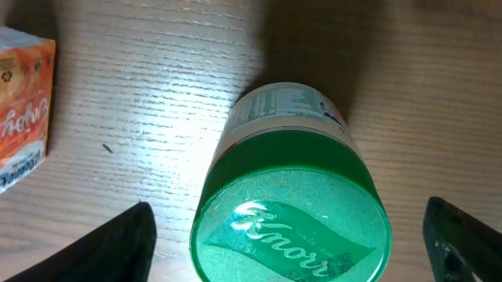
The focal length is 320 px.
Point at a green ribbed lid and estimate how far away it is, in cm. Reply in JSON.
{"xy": [292, 226], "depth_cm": 9.3}
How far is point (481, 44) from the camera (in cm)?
16.2
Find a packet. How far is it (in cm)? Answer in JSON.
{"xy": [14, 52], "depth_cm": 13.2}
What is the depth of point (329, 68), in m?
0.165
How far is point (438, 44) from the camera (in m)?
0.162
